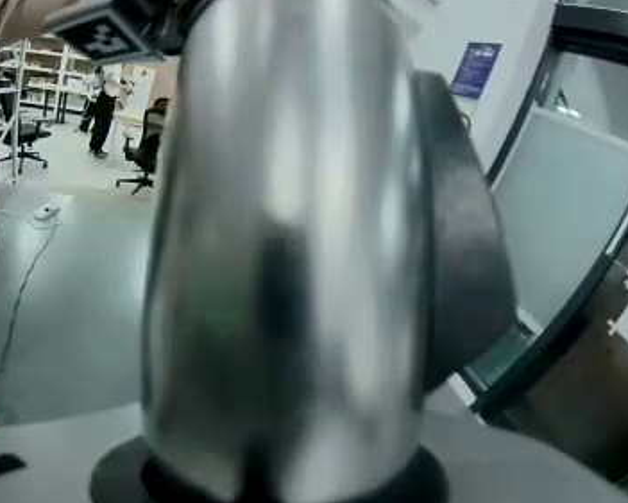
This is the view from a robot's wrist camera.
The difference in camera distance, pixel x=104, y=219 minus pixel x=56, y=290, is 0.69 meters.
From the viewpoint of this photo, pixel x=509, y=392 is 1.43 meters away.
For pixel x=45, y=348 versus pixel x=65, y=294, closer to the camera is pixel x=45, y=348.
The image puts pixel x=485, y=61 at a depth of 1.48 meters.
The distance between the lens and pixel x=70, y=306 is 0.93 meters.
A string stretched from pixel x=65, y=294 to pixel x=70, y=306 would measure 0.10 meters.
